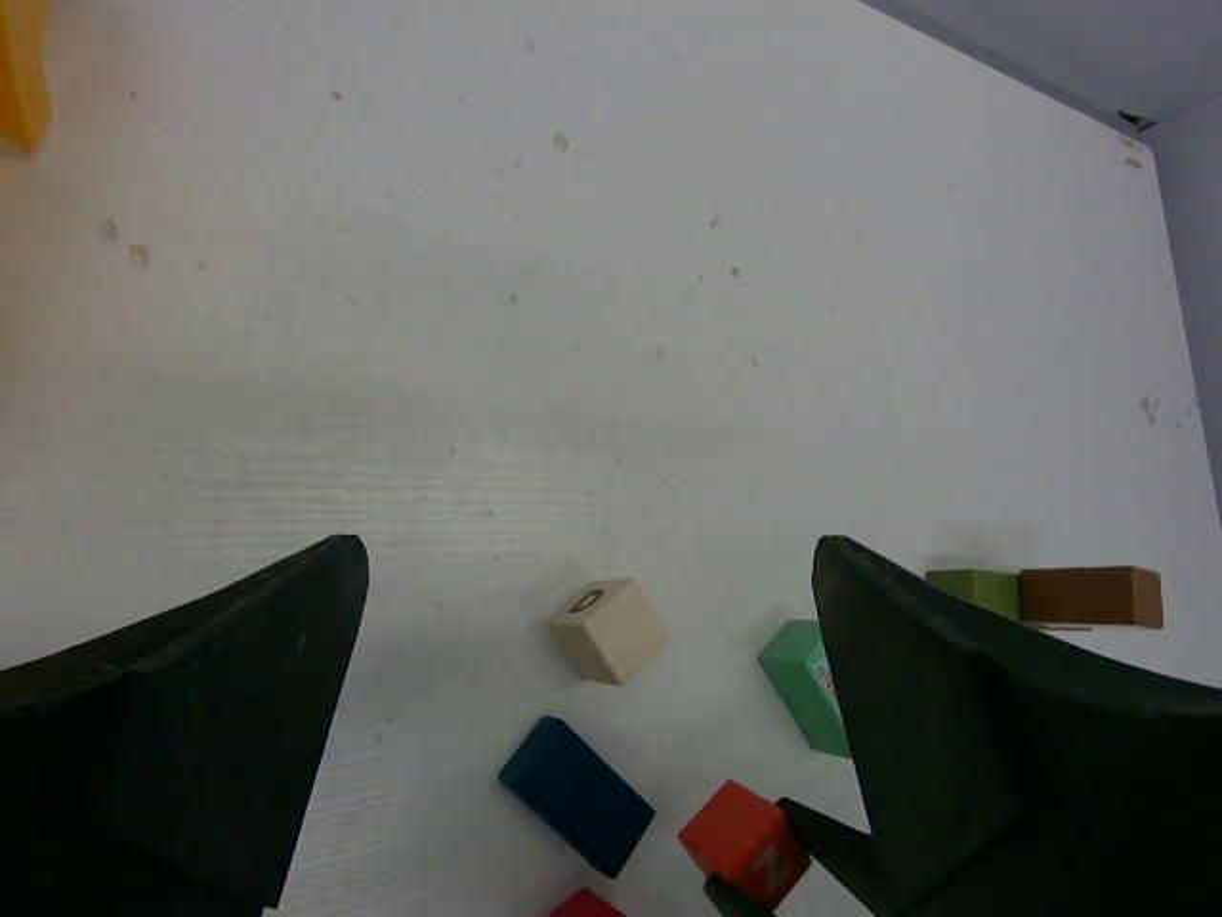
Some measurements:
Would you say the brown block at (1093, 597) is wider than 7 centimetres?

No

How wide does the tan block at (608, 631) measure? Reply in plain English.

It's about 3.8 centimetres across.

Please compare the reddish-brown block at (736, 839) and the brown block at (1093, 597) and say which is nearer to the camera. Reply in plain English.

The reddish-brown block sits closer.

